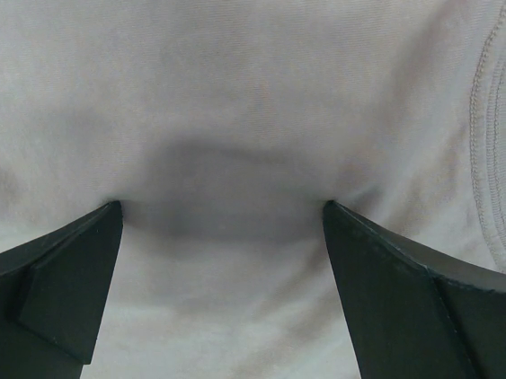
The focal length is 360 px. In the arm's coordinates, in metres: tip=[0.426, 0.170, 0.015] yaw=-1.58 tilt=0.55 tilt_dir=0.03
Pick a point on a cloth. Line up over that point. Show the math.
Cloth: pixel (223, 91)
Where the gripper would land: (222, 209)
Gap right in the image ≈ 0.001 m
Gap up in the image ≈ 0.050 m
Image right, in the arm's axes = (cos(yaw), sin(yaw)) = (cos(-1.58), sin(-1.58)) = (-0.009, -1.000)
Image up, in the arm's axes = (-sin(yaw), cos(yaw)) = (1.000, -0.009)
Move = gap right · image right + gap up · image up = 0.001 · (-0.009, -1.000) + 0.050 · (1.000, -0.009) = (0.050, -0.001) m
Goal = tip + move = (0.426, 0.170) + (0.050, -0.001) = (0.476, 0.169) m
Distance to move = √(0.050² + (-0.001)²) = 0.050 m
Lined up to begin with (within 0.02 m)? 0.050 ≥ 0.02, so no
